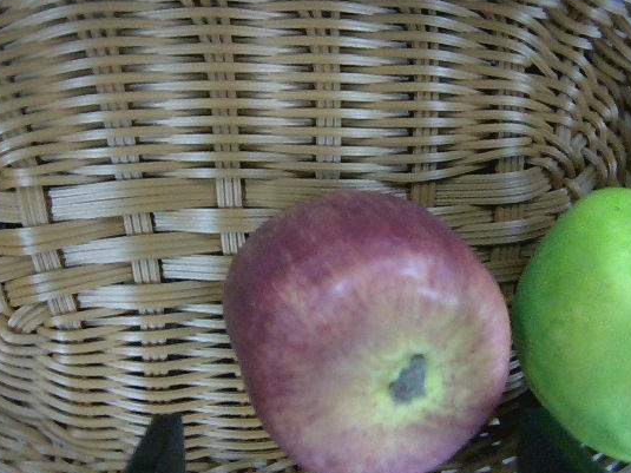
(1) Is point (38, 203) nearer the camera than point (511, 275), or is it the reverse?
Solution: point (38, 203)
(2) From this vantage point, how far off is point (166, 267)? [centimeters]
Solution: 19.2
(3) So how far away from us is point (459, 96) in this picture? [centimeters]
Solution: 19.3
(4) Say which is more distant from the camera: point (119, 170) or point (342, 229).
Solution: point (119, 170)
